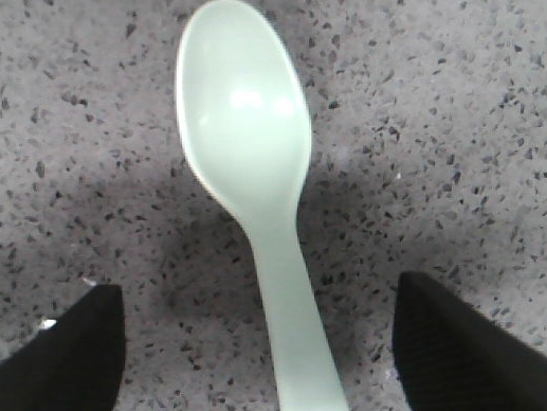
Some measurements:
In this picture, how far from the camera is the surface at (321, 286)? No need to be exact. 16 cm
What's the distance to the surface at (361, 385) from the camera position? No need to be exact. 16 cm
Depth reading at the surface at (176, 189)? No need to be exact. 15 cm
